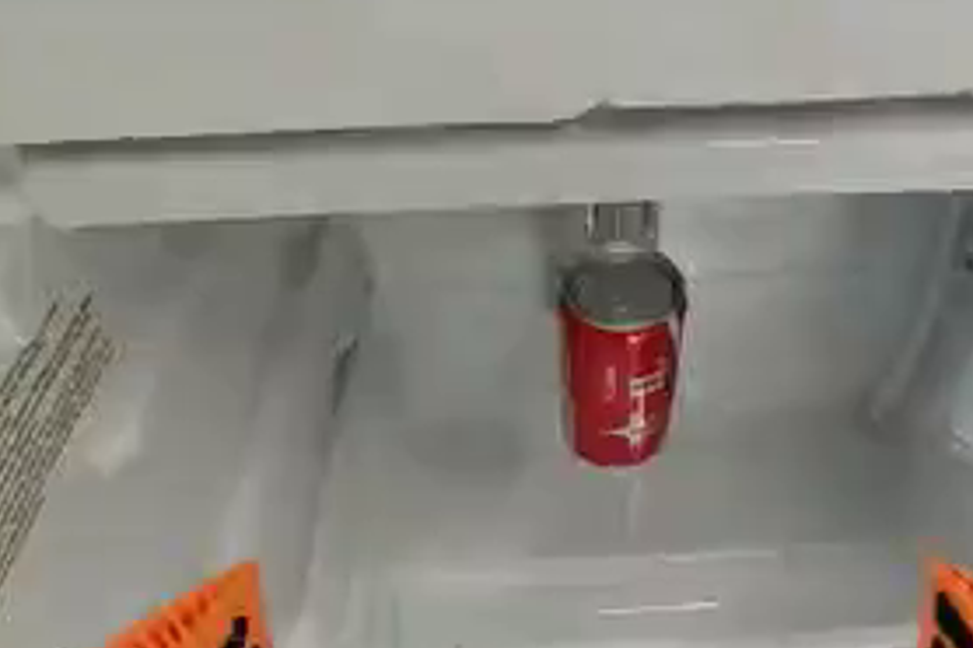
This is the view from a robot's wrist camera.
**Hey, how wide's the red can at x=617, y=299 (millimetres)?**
About 49 millimetres, judging by the image.

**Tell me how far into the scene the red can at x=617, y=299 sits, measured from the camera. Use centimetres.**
About 35.8 centimetres from the camera.

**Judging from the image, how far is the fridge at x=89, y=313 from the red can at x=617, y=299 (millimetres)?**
Estimated: 199 millimetres.

